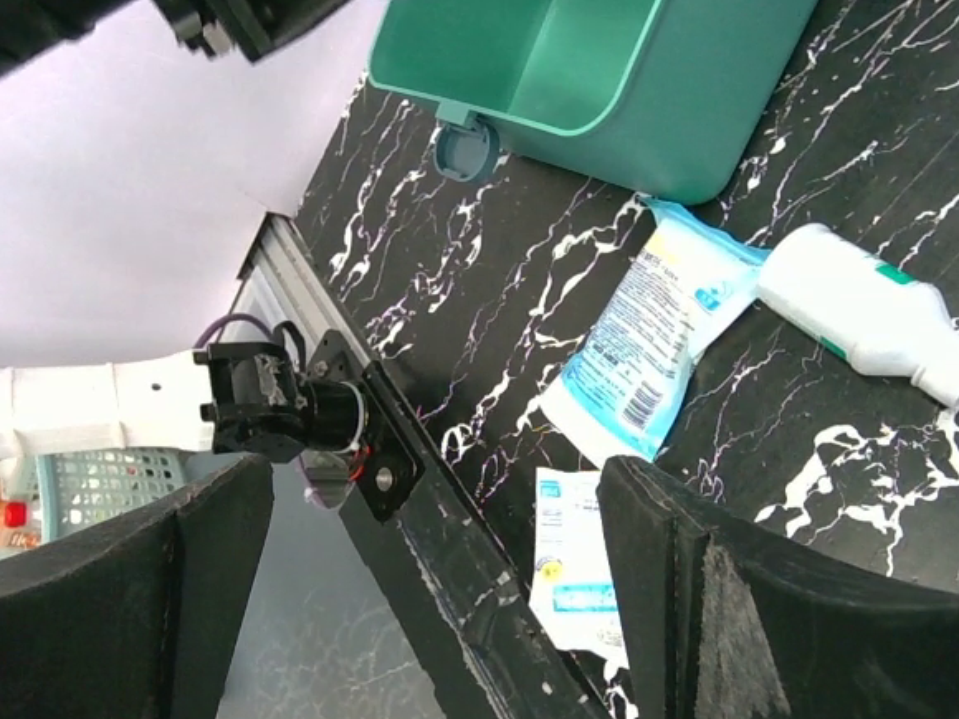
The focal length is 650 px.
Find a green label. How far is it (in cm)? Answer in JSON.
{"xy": [887, 270], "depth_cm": 27.8}
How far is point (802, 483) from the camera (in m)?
0.325
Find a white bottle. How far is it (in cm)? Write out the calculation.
Position in the image: (872, 313)
Edge pixels: (854, 367), (905, 274)
Size in the image = √((905 − 854)² + (367 − 274)²) = 106 px
True size ≈ 4.3 cm
Depth = focal length × true size / size in the image = 650 × 4.3 / 106 = 26.4 cm
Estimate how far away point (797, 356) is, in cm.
33.3
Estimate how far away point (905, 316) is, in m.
0.268
